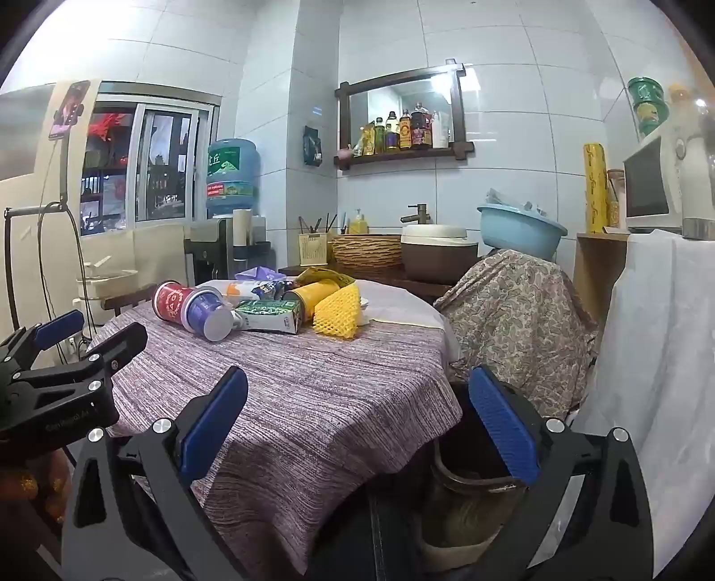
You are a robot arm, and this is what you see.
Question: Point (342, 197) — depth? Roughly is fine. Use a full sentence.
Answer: From the lens, point (342, 197) is about 154 centimetres away.

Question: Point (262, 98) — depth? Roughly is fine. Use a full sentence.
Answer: From the lens, point (262, 98) is about 121 centimetres away.

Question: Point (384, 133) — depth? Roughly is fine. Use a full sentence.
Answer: From the lens, point (384, 133) is about 124 centimetres away.

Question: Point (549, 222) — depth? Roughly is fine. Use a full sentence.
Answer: From the lens, point (549, 222) is about 69 centimetres away.

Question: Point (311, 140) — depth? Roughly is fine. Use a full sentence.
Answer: From the lens, point (311, 140) is about 126 centimetres away.

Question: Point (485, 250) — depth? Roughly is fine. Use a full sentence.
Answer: From the lens, point (485, 250) is about 112 centimetres away.

